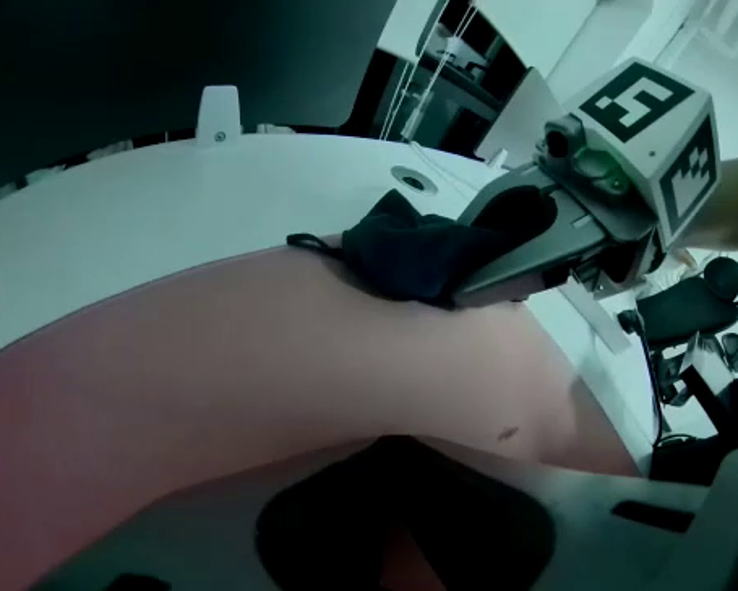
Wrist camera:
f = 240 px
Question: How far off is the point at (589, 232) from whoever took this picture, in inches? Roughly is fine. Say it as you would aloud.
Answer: four inches

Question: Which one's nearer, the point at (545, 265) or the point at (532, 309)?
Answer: the point at (545, 265)

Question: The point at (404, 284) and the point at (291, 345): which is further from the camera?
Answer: the point at (404, 284)

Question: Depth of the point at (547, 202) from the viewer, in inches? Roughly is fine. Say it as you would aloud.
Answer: five inches

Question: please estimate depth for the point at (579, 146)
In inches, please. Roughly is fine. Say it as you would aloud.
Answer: four inches

